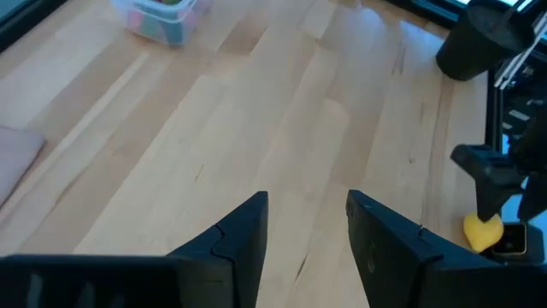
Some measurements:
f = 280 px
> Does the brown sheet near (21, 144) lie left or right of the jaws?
left
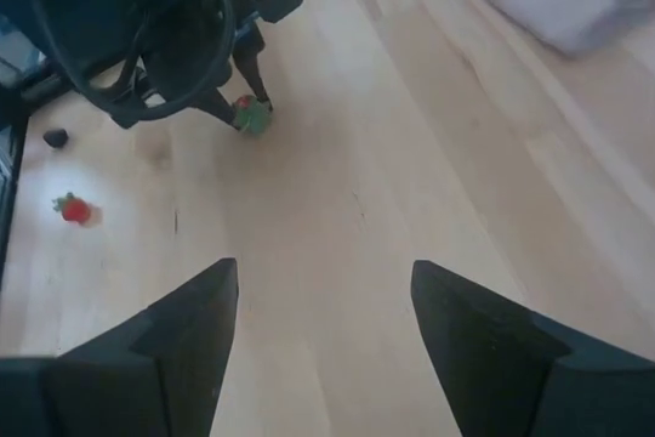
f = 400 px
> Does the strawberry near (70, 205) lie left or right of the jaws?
left
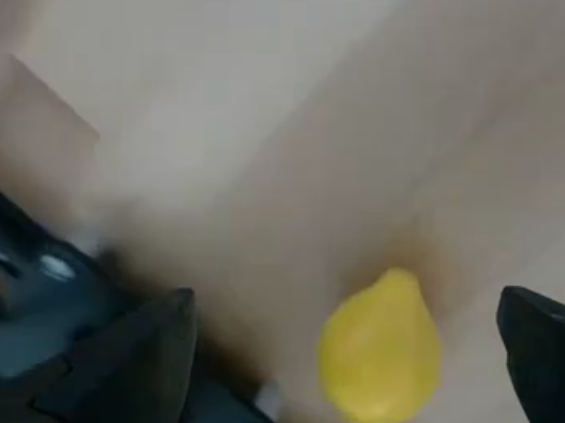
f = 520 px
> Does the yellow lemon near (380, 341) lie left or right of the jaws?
right
